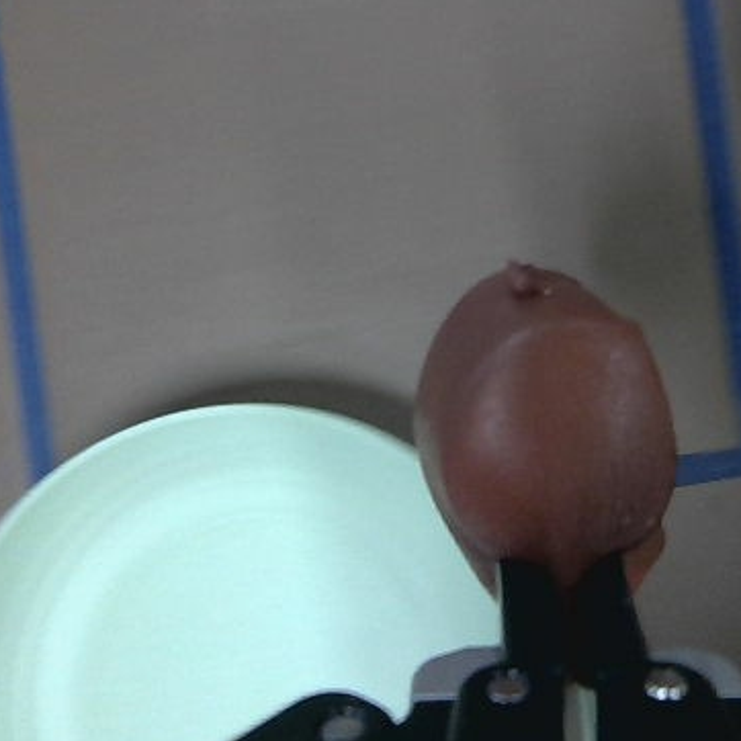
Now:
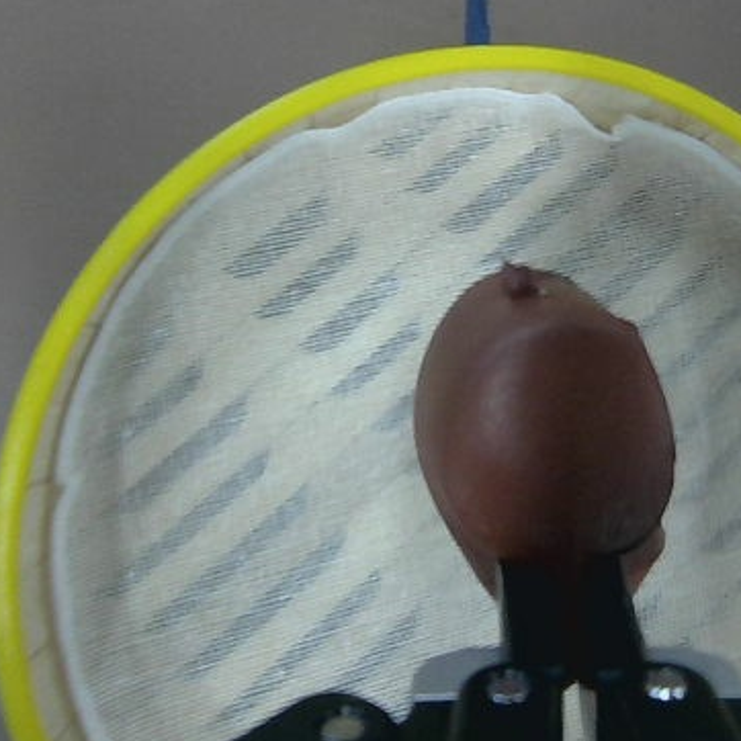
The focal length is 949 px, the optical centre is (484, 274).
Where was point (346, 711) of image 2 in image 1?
on the gripper
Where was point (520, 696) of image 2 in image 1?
on the gripper
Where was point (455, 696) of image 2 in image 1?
on the gripper
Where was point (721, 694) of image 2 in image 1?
on the gripper
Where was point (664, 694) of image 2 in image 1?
on the gripper
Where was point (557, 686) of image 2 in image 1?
on the gripper
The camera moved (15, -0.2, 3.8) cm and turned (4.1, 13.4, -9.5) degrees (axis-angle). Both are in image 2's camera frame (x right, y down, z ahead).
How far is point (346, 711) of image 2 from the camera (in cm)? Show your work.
Match in image 1: it moves with the camera, so can't triangulate
Estimated depth ≈ 10.9 cm
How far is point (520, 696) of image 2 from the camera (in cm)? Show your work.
Match in image 1: it moves with the camera, so can't triangulate
Estimated depth ≈ 11.3 cm
